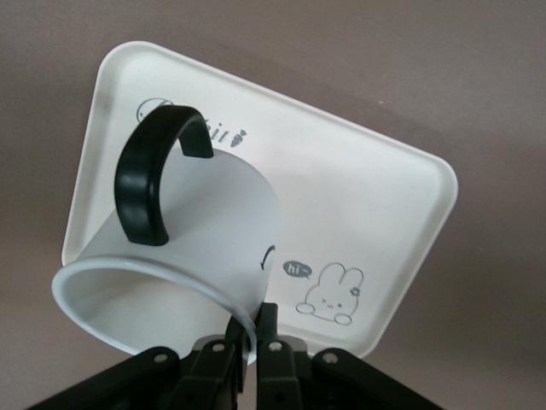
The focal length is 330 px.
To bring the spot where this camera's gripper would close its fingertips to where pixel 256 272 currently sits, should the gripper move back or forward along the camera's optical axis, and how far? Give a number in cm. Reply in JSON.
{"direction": "back", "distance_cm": 2.2}

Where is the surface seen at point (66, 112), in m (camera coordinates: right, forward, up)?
(-0.166, 0.260, 0.076)

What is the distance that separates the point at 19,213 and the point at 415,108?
1.142ft

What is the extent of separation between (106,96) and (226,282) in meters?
0.206

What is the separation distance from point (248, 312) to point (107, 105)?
212 millimetres

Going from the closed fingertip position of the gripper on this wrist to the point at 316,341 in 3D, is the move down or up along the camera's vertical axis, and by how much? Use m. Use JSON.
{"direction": "down", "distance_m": 0.073}

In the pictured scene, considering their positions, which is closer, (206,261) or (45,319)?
(206,261)

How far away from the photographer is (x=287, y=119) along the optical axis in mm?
268

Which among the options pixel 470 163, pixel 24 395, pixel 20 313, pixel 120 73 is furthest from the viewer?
pixel 24 395

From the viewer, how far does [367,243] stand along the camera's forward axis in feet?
1.003

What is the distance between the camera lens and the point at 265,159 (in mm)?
277

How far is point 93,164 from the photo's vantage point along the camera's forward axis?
0.271m

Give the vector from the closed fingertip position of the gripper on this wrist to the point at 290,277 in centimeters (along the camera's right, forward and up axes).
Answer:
(2.4, 14.8, -0.2)

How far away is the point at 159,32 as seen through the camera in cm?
24.6

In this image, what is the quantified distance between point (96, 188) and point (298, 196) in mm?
171

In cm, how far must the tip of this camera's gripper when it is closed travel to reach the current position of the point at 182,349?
4.2

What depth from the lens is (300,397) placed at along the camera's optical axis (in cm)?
8.7

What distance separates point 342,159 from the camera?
0.280m

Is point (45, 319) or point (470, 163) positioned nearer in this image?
point (470, 163)

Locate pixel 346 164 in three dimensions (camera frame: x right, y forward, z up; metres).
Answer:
(0.061, 0.282, 0.038)

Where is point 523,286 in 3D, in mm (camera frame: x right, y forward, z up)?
(250, 331, -79)

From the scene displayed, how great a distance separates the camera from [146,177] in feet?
0.343

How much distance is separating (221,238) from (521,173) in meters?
0.294

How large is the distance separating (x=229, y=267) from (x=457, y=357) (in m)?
0.340

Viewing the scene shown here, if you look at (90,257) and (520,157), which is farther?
(520,157)

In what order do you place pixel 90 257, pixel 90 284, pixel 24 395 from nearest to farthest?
1. pixel 90 257
2. pixel 90 284
3. pixel 24 395

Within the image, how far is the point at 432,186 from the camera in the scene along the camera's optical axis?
0.292 metres
